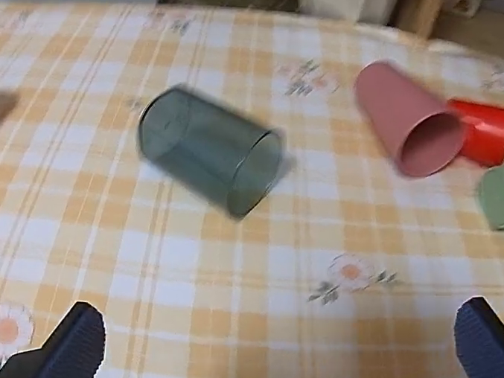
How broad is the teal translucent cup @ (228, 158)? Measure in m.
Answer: That'd be about 0.064 m.
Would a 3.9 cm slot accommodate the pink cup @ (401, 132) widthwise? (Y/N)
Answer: N
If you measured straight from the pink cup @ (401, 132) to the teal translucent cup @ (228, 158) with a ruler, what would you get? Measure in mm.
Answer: Straight line: 151 mm.
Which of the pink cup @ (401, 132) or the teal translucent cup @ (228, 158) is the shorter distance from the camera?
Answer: The teal translucent cup, it seems.
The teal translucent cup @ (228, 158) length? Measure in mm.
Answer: Estimated 111 mm.
